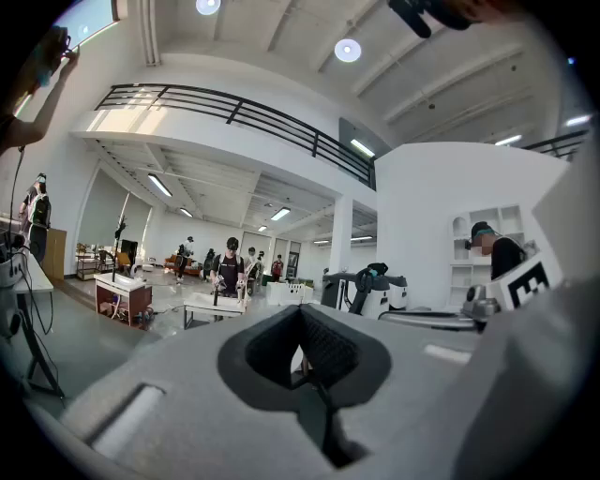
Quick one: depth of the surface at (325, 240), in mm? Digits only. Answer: 5547
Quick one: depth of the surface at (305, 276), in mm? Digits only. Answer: 5592
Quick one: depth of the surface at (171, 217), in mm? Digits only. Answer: 4464
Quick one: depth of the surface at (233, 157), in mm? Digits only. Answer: 1617
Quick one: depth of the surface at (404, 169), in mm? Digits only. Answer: 2359
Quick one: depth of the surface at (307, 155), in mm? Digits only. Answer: 2069
